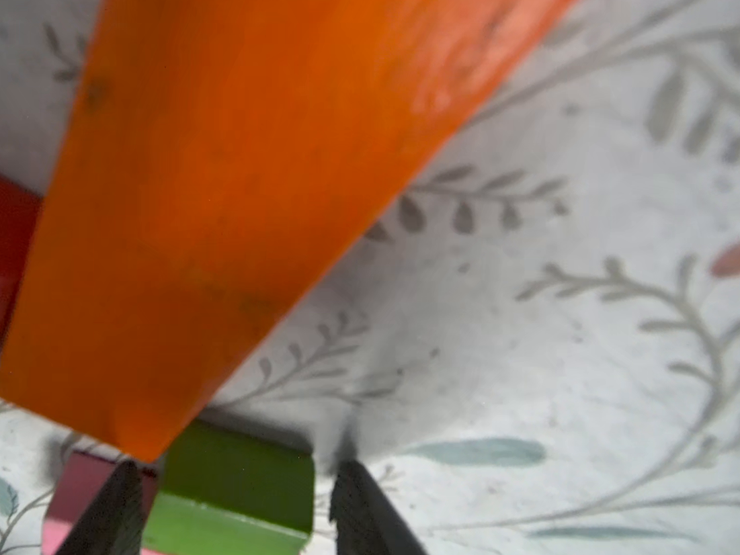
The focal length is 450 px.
Query: Pixel (652, 308): less than 7 inches from camera? Yes or no?
Result: Yes.
Query: Are the camera and pixel (614, 508) separated by more than 9 inches? Yes or no?
Result: No.
Query: depth from camera for pixel (480, 178)
[inches]
Result: Roughly 2.3 inches.
Query: How much farther into the scene does pixel (540, 424) lie than pixel (656, 132)? [inches]
Result: Roughly 1.4 inches.
Query: What's the depth to pixel (107, 426)? [inches]
Result: Roughly 2.6 inches.
